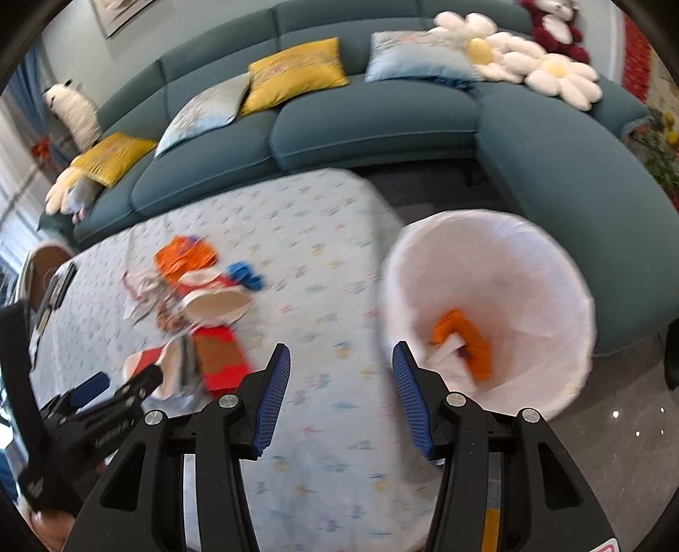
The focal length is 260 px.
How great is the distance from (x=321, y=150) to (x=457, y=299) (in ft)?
2.059

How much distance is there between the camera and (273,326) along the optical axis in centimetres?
29.0

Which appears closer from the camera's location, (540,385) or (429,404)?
(429,404)

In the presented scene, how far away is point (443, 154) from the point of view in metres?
0.797

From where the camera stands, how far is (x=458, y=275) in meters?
0.372

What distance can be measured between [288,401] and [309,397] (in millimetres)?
22

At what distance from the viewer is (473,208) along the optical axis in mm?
889

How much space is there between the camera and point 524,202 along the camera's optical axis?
19.00 inches

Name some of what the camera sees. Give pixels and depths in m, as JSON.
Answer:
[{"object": "white-lined trash bin", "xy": [488, 305], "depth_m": 0.391}, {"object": "teal sofa", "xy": [382, 123], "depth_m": 0.690}]

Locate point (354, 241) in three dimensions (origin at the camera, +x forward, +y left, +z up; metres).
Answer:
(0.330, -0.017, 0.056)

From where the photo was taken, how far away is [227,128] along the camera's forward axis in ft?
2.574

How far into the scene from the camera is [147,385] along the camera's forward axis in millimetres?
141

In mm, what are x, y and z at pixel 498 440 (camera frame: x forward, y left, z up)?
(64, -51, -50)

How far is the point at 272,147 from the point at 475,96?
2.434 feet

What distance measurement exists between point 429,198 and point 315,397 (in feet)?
3.026

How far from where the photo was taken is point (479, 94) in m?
0.660

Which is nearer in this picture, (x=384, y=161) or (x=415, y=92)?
(x=415, y=92)

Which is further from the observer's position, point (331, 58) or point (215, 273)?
point (331, 58)
